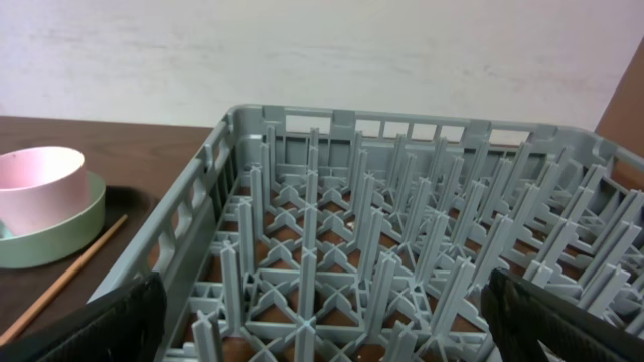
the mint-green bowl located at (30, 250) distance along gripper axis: 154 millimeters
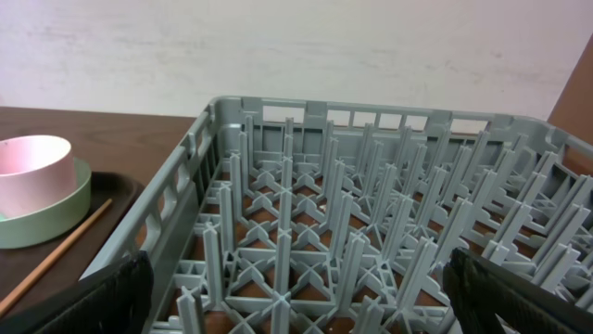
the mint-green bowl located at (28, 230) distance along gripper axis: 154 millimeters
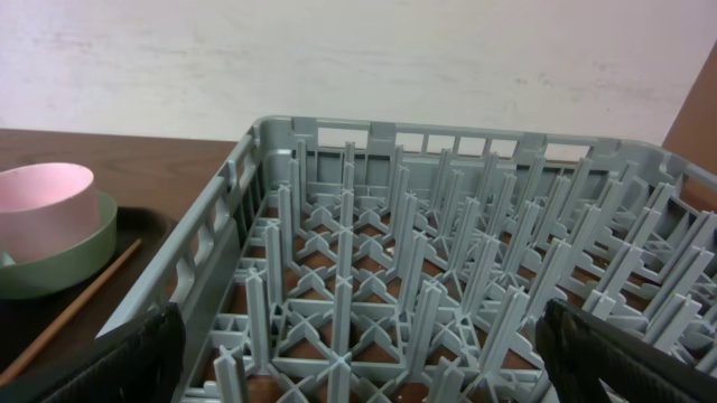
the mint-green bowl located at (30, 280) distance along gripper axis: 154 millimeters
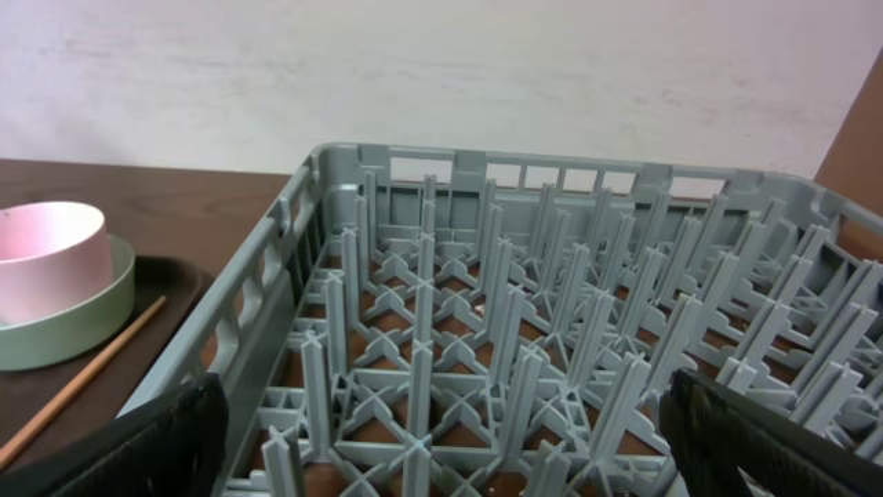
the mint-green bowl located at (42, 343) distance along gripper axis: 154 millimeters
